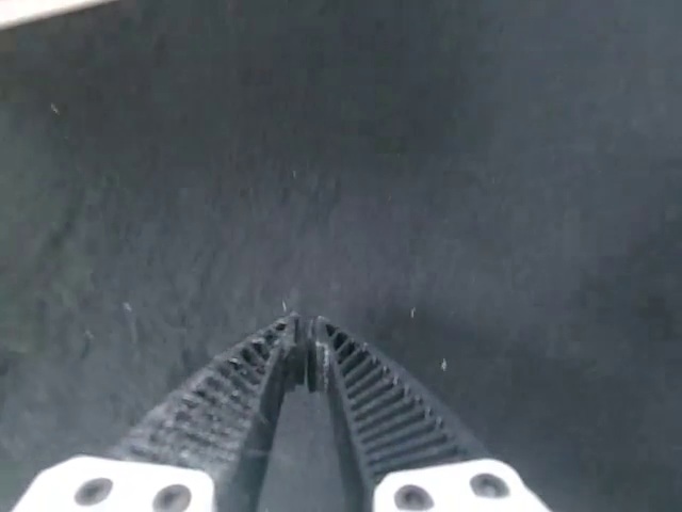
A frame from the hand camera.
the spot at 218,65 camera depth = 176 millimeters
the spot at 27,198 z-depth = 164 millimeters
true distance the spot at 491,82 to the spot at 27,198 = 169 millimeters
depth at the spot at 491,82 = 178 millimeters
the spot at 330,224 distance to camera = 165 millimeters
